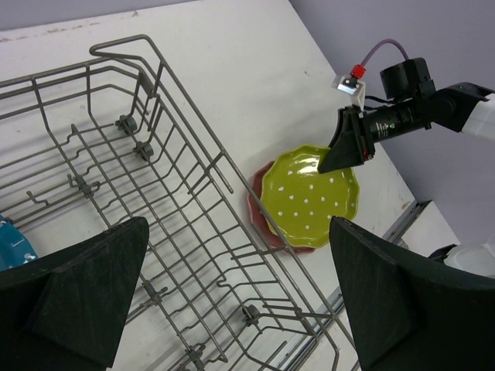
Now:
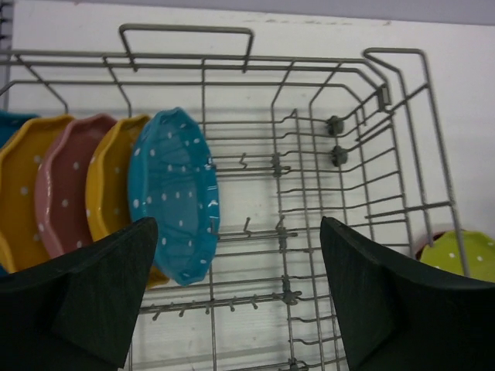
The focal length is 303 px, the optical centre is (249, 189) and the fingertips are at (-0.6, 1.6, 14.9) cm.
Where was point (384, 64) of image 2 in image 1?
[121, 56]
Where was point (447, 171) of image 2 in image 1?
[207, 128]
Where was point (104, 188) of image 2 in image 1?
out of view
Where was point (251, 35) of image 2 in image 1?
out of view
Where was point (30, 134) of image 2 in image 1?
out of view
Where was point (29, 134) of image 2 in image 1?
out of view
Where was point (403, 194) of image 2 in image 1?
[198, 160]
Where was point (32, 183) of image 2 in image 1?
out of view
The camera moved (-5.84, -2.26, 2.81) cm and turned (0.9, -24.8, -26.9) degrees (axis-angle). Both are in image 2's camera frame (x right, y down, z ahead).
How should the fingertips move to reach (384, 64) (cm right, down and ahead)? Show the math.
Match in image 1: (121, 56)
Lens distortion: small
With the camera's turn undone = (121, 56) rotated by (-0.9, 24.8, 26.9) degrees = (323, 55)
Disparity in x = 323 − 384 = -61 px
Pixels from centre = 323 − 249 = 74 px
Depth = (focal length × move right − pixels from centre × move ahead) / disparity = (303 × (-5.84) − 74 × 2.81) / (-61) = (-1769.52 − 207.94) / (-61) = -1977.46 / (-61) = 32.4 cm
Right of the camera ≈ 14.7 cm
Down from the camera ≈ -13.5 cm
From the fingertips = (right, down, depth) − fingertips = (14.7, -13.5, 32.4) − (-0.6, 1.6, 14.9) = (15.3, -15.1, 17.5) cm
Would the fingertips close on that exact spot? no
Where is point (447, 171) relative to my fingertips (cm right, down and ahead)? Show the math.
Match in image 1: (207, 128)
Lens distortion: small
With the camera's turn undone = (207, 128) rotated by (-0.9, 24.8, 26.9) degrees = (370, 148)
Disparity in x = 370 − 447 = -77 px
Pixels from centre = 370 − 249 = 121 px
Depth = (focal length × move right − pixels from centre × move ahead) / disparity = (303 × (-5.84) − 121 × 2.81) / (-77) = (-1769.52 − 340.01) / (-77) = -2109.53 / (-77) = 27.4 cm
Right of the camera ≈ 18.1 cm
Down from the camera ≈ -1.6 cm
From the fingertips = (right, down, depth) − fingertips = (18.1, -1.6, 27.4) − (-0.6, 1.6, 14.9) = (18.7, -3.2, 12.5) cm
Would the fingertips close on that exact spot? no
